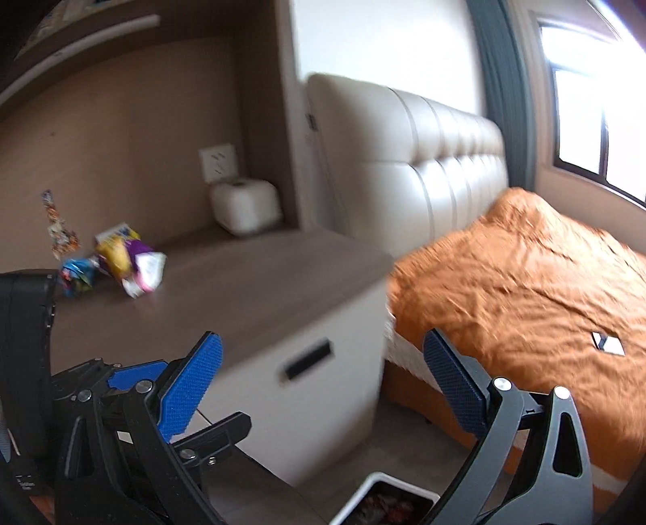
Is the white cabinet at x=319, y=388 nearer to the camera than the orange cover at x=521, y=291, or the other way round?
white cabinet
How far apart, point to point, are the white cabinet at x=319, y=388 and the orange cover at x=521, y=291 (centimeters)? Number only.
70
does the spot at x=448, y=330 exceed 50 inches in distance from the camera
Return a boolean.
false
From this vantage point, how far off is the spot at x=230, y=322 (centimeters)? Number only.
26
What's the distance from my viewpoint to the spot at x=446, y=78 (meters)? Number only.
0.96
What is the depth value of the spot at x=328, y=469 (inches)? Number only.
26
